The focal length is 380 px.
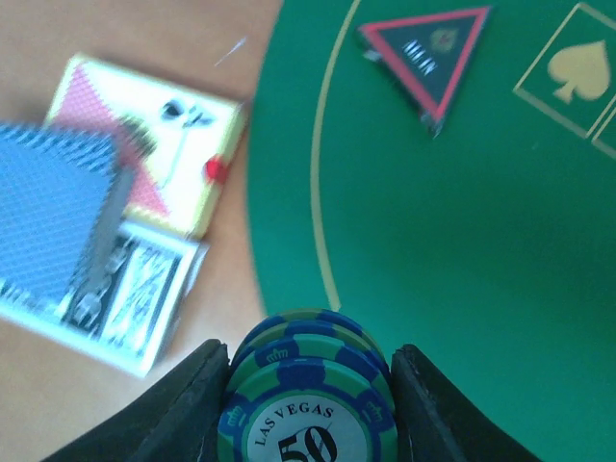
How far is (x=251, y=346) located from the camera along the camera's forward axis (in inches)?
3.23

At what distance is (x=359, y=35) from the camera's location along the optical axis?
7.50 inches

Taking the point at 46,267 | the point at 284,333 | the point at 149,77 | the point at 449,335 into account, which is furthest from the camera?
the point at 149,77

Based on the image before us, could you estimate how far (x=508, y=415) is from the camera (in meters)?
0.179

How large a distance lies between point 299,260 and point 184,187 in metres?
0.066

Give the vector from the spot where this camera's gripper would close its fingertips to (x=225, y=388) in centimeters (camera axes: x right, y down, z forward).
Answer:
(-1.9, 0.0, -1.4)

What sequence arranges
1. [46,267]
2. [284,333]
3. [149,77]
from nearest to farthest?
[284,333] < [46,267] < [149,77]

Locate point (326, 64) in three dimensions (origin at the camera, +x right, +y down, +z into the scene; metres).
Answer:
(0.009, -0.086, 0.196)

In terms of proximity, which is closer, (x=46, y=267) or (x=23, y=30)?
(x=46, y=267)

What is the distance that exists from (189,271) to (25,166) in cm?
8.5

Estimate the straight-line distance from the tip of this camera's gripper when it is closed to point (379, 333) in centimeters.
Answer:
9.8

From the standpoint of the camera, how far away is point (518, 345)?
7.10 inches

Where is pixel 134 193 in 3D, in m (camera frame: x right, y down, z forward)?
(-0.083, -0.017, 0.178)

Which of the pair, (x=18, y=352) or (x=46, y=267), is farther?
(x=18, y=352)

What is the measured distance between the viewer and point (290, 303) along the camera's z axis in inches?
7.45

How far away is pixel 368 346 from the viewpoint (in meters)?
0.083

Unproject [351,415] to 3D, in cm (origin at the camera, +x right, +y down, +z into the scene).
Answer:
(0.8, 3.2, 6.5)

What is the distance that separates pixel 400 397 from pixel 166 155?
0.150 m

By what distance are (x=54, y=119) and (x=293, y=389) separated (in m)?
0.189

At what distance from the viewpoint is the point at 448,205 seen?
0.613ft

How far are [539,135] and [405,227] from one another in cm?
8.1

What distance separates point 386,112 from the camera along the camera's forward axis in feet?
0.630

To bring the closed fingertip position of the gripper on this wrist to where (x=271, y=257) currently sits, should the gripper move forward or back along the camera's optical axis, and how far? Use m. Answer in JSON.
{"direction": "forward", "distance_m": 0.096}

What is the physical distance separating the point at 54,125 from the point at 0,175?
0.035 m

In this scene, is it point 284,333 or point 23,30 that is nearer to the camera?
point 284,333

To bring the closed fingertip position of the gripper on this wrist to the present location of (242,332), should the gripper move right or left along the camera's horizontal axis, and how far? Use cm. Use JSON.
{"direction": "left", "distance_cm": 3.5}

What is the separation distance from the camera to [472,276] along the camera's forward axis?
0.603 feet
